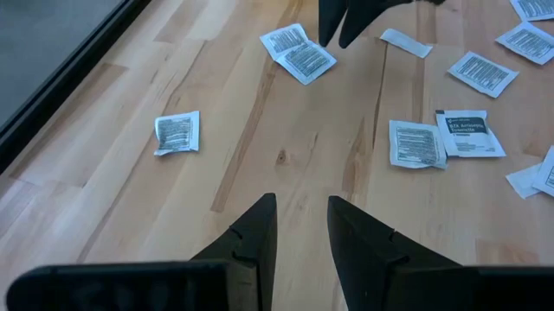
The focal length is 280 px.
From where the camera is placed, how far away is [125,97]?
1.082ft

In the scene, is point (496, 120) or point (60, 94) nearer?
point (496, 120)

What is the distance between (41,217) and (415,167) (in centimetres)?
35.0

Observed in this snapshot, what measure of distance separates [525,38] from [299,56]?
26.7 cm

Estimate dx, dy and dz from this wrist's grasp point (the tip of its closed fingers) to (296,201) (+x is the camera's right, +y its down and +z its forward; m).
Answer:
(0.005, 0.020, 0.139)

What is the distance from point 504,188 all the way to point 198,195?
269mm

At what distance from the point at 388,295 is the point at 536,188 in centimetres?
26.3

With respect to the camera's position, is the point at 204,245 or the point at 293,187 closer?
the point at 204,245

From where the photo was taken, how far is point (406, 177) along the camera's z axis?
252 millimetres

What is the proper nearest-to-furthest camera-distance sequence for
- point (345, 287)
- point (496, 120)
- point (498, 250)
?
point (345, 287), point (498, 250), point (496, 120)

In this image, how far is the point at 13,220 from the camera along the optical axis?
259 millimetres

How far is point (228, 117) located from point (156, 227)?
132 mm

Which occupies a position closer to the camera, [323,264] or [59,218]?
[323,264]

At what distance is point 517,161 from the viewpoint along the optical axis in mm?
251

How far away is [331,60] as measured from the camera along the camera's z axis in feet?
1.084

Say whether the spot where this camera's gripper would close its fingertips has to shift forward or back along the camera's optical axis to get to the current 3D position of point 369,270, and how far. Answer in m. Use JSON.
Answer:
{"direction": "back", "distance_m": 0.040}

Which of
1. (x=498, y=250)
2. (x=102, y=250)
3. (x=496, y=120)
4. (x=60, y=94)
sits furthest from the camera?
(x=60, y=94)

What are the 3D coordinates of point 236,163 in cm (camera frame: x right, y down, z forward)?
(-4.1, 0.6, 27.3)

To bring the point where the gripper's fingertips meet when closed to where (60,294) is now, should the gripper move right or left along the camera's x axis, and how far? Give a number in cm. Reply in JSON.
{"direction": "left", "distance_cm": 3.9}

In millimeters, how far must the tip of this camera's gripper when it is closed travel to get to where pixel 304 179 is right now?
150

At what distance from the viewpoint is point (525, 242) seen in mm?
216

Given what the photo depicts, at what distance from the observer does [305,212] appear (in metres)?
0.243

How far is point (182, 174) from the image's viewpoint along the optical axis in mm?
271

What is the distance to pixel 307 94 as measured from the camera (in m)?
0.311

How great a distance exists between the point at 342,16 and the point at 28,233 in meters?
0.354

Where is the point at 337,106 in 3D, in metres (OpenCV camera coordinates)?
(0.062, -0.055, 0.299)

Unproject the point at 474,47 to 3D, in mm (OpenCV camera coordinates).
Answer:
(232, -132, 329)
